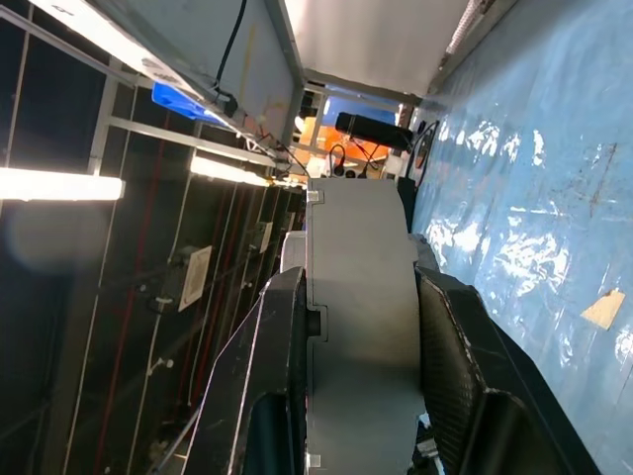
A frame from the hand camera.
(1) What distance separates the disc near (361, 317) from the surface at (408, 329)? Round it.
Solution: Around 1 cm
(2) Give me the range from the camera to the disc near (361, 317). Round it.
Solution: Around 8 cm
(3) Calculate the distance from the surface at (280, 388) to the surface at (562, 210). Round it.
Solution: Around 31 cm
